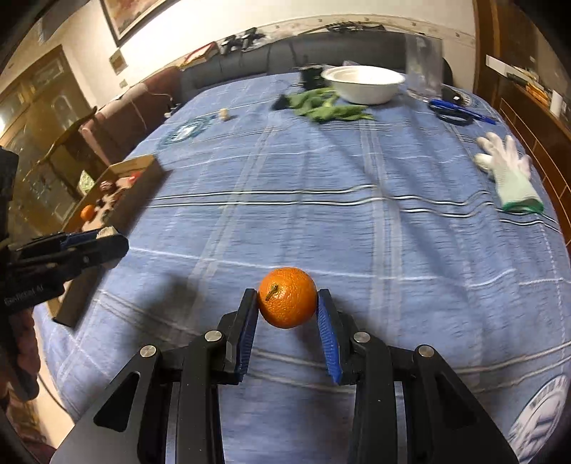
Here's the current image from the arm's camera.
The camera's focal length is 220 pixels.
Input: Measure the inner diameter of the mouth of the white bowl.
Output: 5.2 inches.
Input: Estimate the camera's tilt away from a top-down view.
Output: 38°.
